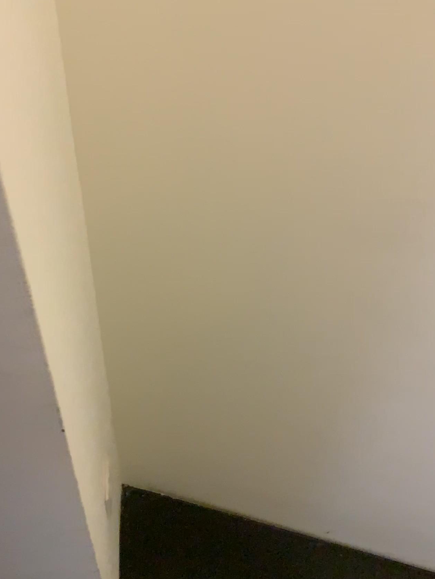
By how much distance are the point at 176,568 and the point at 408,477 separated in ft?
1.99

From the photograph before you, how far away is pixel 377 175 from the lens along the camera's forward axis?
72 centimetres

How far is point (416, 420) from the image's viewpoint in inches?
40.2

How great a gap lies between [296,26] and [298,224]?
0.27m

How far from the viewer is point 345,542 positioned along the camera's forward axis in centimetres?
140

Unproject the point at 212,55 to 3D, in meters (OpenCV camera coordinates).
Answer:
(-0.01, -0.28, 0.67)

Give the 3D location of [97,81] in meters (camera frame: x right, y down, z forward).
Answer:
(-0.16, -0.27, 0.73)

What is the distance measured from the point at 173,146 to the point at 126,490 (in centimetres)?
105

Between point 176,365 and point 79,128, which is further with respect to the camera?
point 176,365

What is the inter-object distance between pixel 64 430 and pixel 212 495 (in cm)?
91

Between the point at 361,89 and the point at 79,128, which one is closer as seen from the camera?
the point at 361,89

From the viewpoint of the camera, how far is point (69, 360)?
0.71m

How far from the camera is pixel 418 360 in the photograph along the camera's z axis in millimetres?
916

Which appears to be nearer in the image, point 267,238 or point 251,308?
point 267,238

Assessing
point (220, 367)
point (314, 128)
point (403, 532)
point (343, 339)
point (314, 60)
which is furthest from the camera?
point (403, 532)

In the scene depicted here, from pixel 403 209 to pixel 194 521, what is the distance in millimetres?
1036

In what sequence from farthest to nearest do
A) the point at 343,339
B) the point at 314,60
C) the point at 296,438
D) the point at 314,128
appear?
the point at 296,438 > the point at 343,339 > the point at 314,128 > the point at 314,60

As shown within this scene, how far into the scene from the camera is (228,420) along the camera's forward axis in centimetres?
118

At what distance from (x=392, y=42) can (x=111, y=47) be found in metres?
0.34

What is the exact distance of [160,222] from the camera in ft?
2.85

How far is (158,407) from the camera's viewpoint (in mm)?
1222

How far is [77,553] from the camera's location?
2.80 ft

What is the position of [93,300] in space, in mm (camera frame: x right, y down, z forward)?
(-225, 20, 1000)
